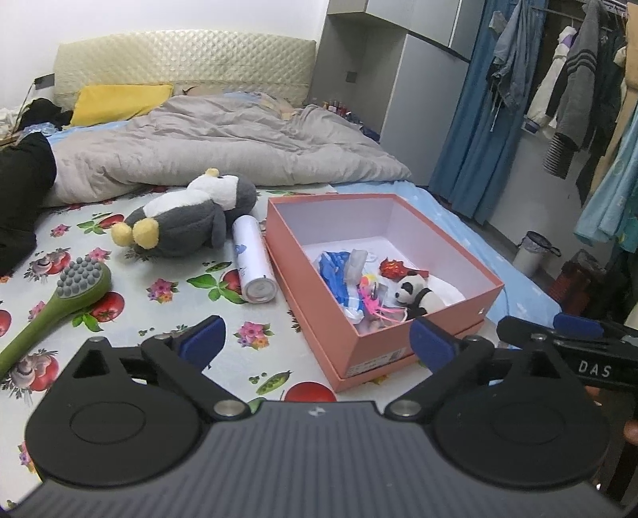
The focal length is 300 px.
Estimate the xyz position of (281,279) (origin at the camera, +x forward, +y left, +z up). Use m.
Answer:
(0.510, 0.063, -0.049)

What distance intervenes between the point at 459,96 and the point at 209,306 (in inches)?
98.85

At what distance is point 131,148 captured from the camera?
70.9 cm

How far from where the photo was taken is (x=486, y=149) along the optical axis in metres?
1.980

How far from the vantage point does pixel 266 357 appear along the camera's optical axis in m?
0.404

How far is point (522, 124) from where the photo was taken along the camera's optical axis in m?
1.722

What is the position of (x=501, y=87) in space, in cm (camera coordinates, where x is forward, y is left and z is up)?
(112.2, -92.0, 81.9)

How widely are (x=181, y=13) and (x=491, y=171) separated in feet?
8.281

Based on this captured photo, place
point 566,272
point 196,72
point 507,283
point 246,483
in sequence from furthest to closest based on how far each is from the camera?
1. point 196,72
2. point 566,272
3. point 507,283
4. point 246,483

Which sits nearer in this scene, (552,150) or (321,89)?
(552,150)

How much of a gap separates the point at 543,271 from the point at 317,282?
2273mm

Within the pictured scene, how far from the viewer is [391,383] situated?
0.395 meters

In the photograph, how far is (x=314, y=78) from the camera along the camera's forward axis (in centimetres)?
195.4

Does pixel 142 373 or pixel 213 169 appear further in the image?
pixel 213 169

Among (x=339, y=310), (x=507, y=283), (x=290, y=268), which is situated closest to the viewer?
(x=339, y=310)

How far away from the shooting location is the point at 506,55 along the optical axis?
39.00 inches

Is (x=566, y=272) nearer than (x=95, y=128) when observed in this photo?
No

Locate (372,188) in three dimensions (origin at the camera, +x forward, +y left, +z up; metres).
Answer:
(0.979, -0.183, 0.209)

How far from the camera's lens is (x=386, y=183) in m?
1.049

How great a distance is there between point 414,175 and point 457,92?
0.844 metres

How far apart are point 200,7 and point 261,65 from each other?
2.072 ft

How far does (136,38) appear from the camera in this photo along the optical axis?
1243mm

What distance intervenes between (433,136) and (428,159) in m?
0.210
